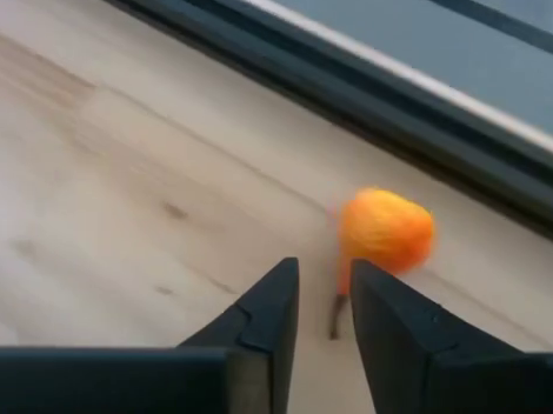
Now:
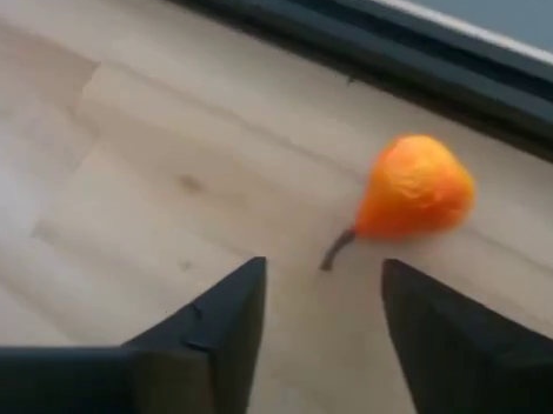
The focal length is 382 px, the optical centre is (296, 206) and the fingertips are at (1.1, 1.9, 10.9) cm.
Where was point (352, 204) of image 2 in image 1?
[324, 242]
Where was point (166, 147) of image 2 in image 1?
[153, 173]
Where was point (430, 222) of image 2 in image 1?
[395, 265]
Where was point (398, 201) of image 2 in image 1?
[368, 246]
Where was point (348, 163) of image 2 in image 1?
[324, 204]
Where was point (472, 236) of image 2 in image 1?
[432, 279]
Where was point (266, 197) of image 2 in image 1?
[245, 228]
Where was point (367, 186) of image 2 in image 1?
[339, 227]
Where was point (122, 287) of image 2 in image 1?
[101, 309]
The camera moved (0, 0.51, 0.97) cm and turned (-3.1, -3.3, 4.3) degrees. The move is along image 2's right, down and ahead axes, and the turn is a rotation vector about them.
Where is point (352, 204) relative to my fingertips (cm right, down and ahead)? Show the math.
Same point in image 1: (324, 242)
Lens distortion: small, but the shift is too small to rely on once the turn is undone
Depth by eye ≈ 13.1 cm
Right of the camera = (x - centre x) * depth / focal length = (352 - 296) * 13.1 / 382 = 1.9 cm
Down from the camera = (y - centre y) * depth / focal length = (204 - 206) * 13.1 / 382 = -0.1 cm
From the fingertips = (right, down, depth) - fingertips = (1.9, -0.1, 13.1) - (1.1, 1.9, 10.9) = (0.8, -2.0, 2.2) cm
Between the fingers? no
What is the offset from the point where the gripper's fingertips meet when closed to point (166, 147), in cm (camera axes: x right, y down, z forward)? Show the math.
Same point in image 1: (153, 173)
Lens distortion: small
Corrected for the turn = (153, 173) rotated by (3.1, 3.3, -4.3) degrees = (174, 163)
Parallax in y = 163 - 147 = 16 px
Pixels from centre = 163 - 206 = -43 px
Depth = (focal length * move down - pixels from centre * move ahead) / parallax = (382 * 0.51 - (-43) * 0.97) / 16 = (194.82 - (-41.71)) / 16 = 236.53 / 16 = 14.8 cm
Right of the camera = (x - centre x) * depth / focal length = (166 - 296) * 14.8 / 382 = -5.0 cm
Down from the camera = (y - centre y) * depth / focal length = (147 - 206) * 14.8 / 382 = -2.3 cm
From the fingertips = (right, down, depth) - fingertips = (-5.0, -2.3, 14.8) - (1.1, 1.9, 10.9) = (-6.1, -4.2, 3.9) cm
Between the fingers? no
